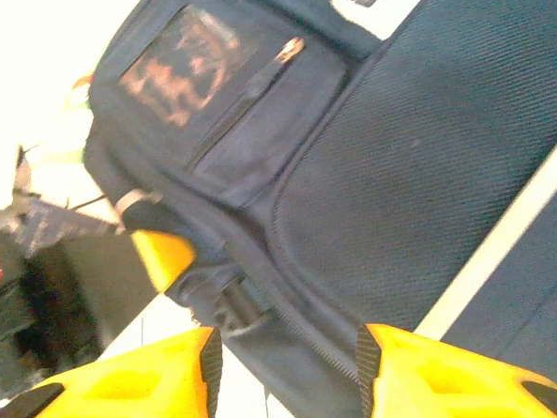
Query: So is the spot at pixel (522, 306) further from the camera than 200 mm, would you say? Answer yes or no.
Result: No
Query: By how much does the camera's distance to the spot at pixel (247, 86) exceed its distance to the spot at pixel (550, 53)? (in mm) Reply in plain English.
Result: The spot at pixel (247, 86) is farther from the camera than the spot at pixel (550, 53) by 76 mm.
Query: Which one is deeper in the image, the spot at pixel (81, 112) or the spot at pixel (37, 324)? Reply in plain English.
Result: Checking the spot at pixel (37, 324) against the spot at pixel (81, 112), the farther from the camera turns out to be the spot at pixel (81, 112).
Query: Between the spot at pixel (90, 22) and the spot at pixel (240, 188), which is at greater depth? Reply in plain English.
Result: Seen from the camera, of the spot at pixel (90, 22) and the spot at pixel (240, 188) the further one is the spot at pixel (90, 22).
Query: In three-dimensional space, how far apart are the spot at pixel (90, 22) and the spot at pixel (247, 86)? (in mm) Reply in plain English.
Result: The actual distance between the spot at pixel (90, 22) and the spot at pixel (247, 86) is close to 314 mm.
